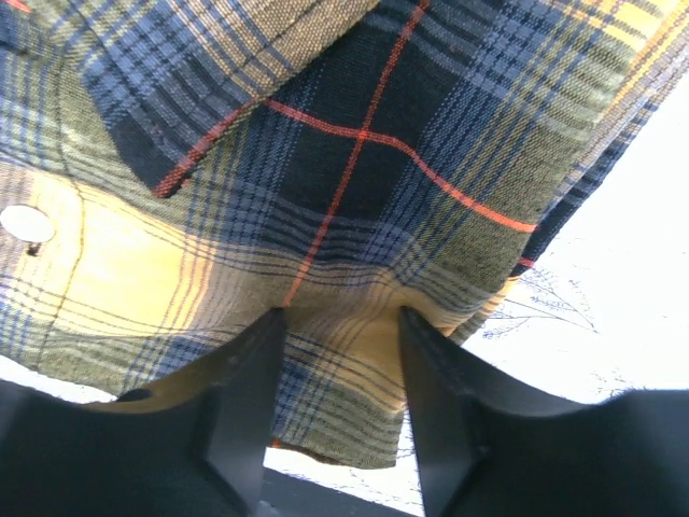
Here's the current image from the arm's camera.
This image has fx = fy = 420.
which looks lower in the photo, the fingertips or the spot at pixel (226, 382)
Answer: the spot at pixel (226, 382)
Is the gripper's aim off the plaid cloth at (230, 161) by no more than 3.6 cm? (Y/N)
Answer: N
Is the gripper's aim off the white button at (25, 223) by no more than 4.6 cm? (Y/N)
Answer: N
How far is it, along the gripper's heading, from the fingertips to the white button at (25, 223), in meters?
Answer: 0.015
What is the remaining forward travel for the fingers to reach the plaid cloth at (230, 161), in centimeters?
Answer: 1.2
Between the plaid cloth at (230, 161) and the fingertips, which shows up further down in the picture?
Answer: the fingertips
